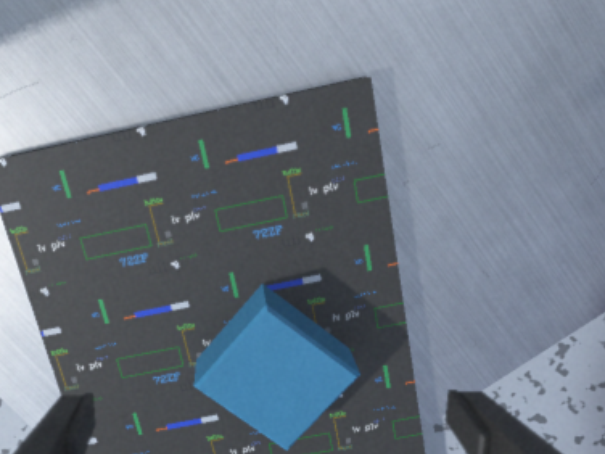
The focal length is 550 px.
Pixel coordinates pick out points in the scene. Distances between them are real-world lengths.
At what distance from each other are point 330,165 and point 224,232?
5.4cm

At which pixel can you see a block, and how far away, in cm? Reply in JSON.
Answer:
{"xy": [275, 367], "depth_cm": 23.2}

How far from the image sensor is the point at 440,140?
0.249 metres

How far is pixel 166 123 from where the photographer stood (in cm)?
22.1

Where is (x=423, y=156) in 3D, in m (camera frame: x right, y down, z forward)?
(0.051, -0.031, 0.250)

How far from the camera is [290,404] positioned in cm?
23.8

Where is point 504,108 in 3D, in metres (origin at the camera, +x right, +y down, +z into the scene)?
(0.084, -0.050, 0.249)

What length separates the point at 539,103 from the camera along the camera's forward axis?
0.822 feet

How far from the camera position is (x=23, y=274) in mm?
231

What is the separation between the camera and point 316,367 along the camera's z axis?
0.235m

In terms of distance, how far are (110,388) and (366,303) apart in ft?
0.412

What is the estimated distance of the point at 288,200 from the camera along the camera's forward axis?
0.781 ft

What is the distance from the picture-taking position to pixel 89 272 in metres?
0.235

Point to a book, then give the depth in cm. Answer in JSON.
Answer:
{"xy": [169, 280], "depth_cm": 24.1}
